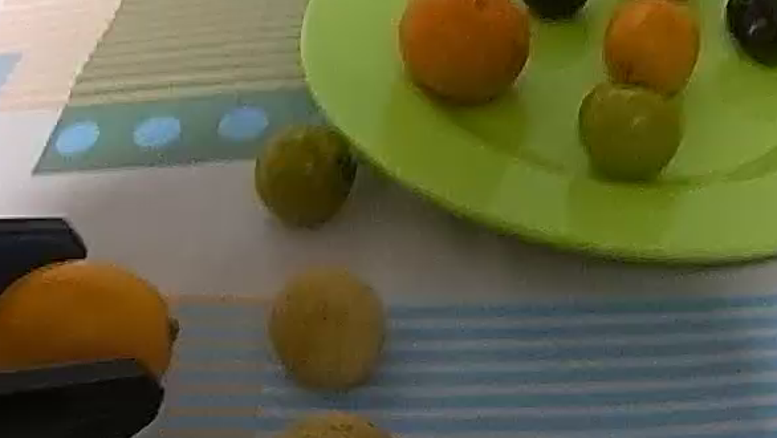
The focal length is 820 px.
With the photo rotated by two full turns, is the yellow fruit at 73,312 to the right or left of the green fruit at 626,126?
Left.

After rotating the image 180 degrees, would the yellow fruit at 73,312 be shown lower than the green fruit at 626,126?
No.

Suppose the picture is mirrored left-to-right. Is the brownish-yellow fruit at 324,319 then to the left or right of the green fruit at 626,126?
Right.

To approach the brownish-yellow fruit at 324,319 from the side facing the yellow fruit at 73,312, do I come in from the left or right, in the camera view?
Left.

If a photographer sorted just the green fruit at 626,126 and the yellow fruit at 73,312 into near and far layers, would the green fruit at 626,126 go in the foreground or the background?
The background.

